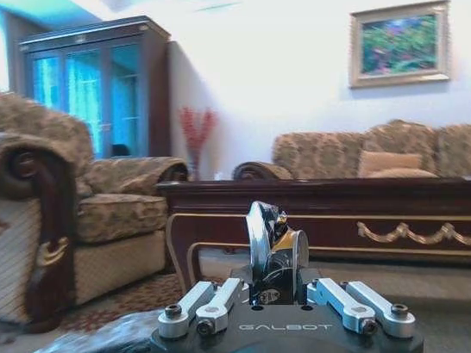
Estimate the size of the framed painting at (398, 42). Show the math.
Physical size ≈ 64.1 cm
Edges: (396, 7), (402, 83)
Apparent size = sqrt((402 - 396)^2 + (83 - 7)^2) = 76 px
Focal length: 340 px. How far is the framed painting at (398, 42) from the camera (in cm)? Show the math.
Distance = focal length * physical size / apparent size = 340 * 64.1 / 76 = 286.8 cm
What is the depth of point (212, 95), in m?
3.37
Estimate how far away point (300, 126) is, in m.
3.12
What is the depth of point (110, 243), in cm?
145.3
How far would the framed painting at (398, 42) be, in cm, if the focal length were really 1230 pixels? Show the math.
Distance = focal length * physical size / apparent size = 1230 * 64.1 / 76 = 1037.4 cm
